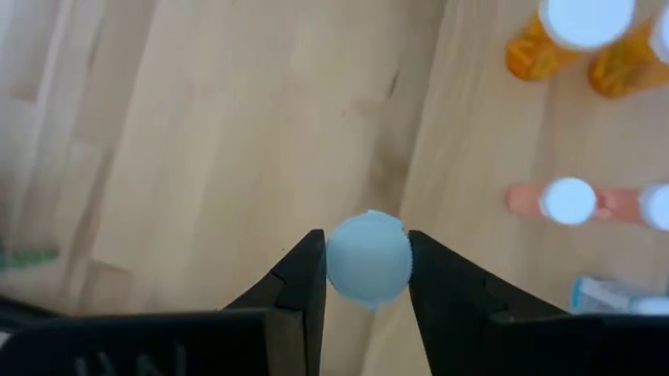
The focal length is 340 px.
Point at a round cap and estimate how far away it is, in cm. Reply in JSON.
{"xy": [368, 249], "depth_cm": 10.1}
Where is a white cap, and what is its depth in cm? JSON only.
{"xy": [583, 24], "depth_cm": 18.3}
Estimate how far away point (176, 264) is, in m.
0.314
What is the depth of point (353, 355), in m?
0.299
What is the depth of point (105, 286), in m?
0.319
